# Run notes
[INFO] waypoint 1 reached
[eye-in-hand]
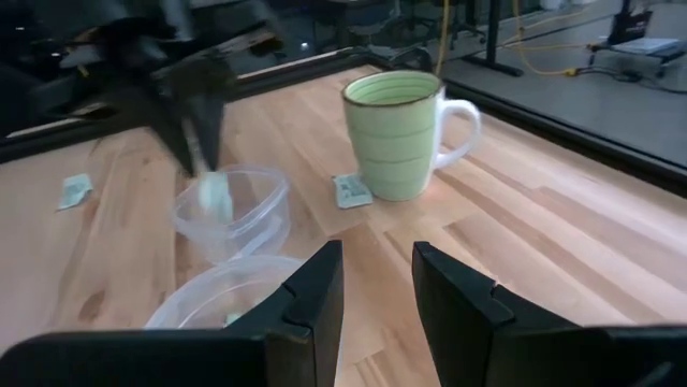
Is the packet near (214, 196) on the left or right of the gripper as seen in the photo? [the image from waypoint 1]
left
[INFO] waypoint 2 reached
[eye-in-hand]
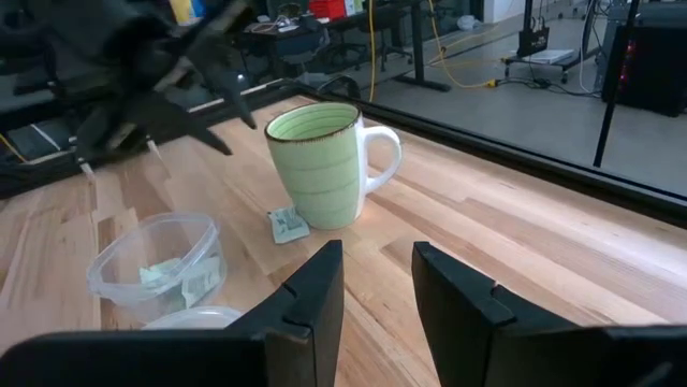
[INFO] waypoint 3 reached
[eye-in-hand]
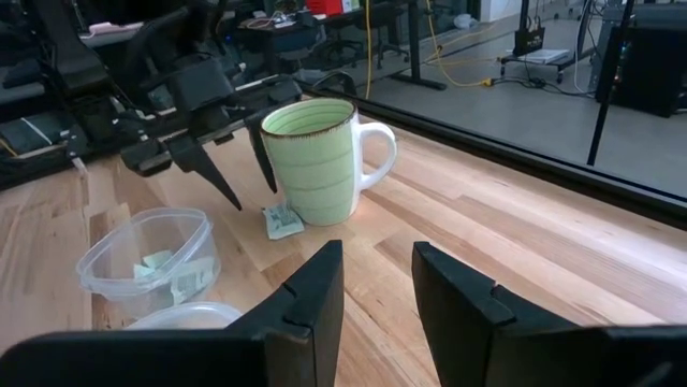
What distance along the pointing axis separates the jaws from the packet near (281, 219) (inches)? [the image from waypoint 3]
8.9 inches
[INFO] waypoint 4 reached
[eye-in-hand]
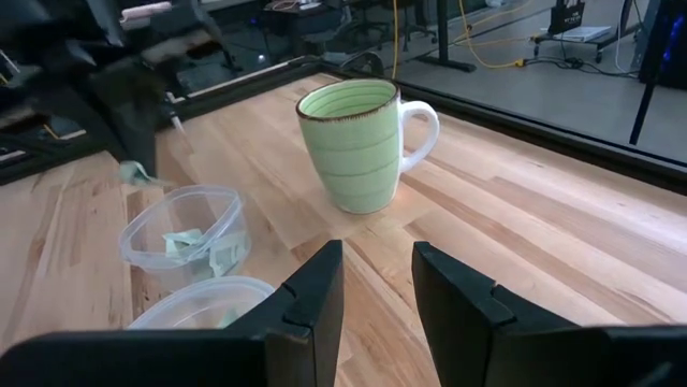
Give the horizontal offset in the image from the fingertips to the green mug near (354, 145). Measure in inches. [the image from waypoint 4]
left by 0.3 inches
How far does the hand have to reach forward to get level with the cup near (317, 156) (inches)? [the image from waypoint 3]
7.2 inches
